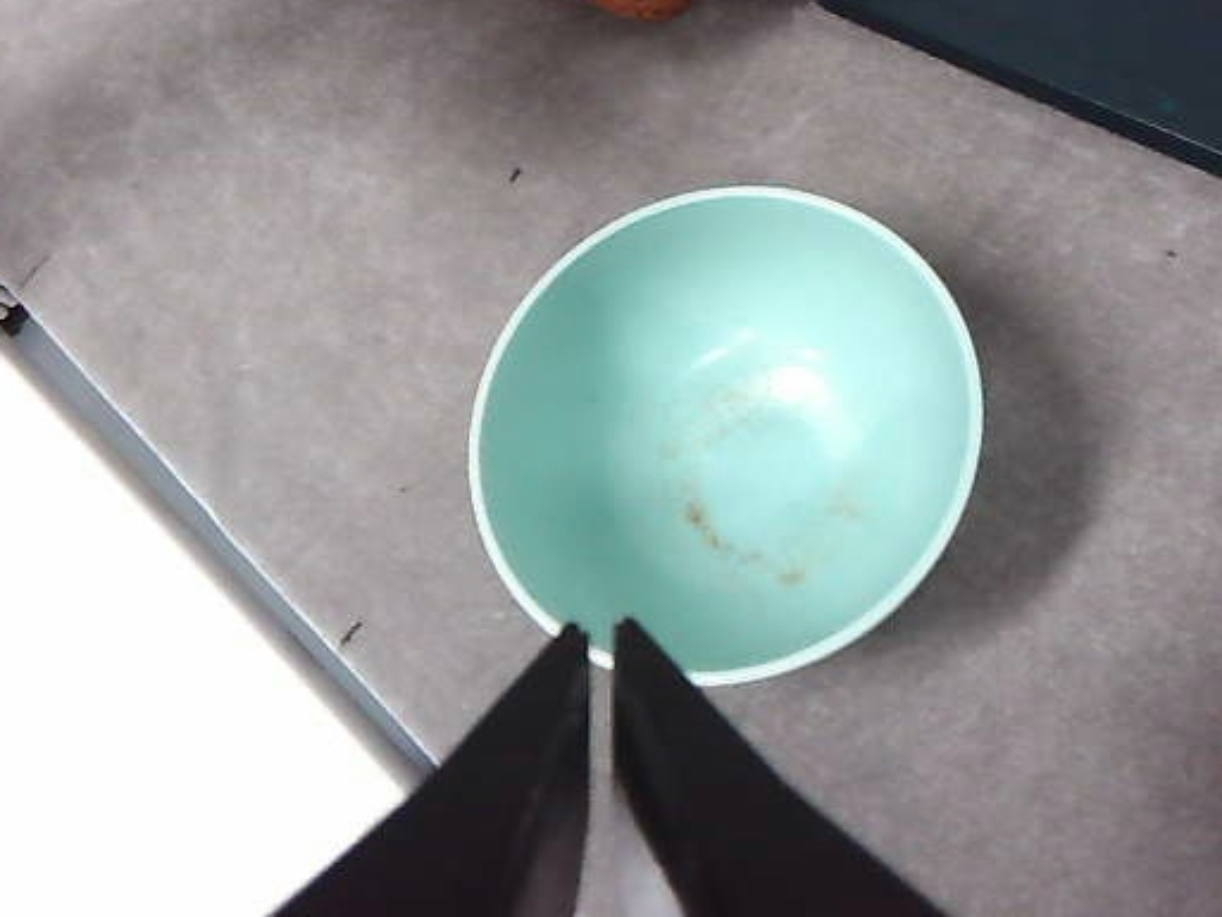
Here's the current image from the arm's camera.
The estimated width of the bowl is 0.12 m.
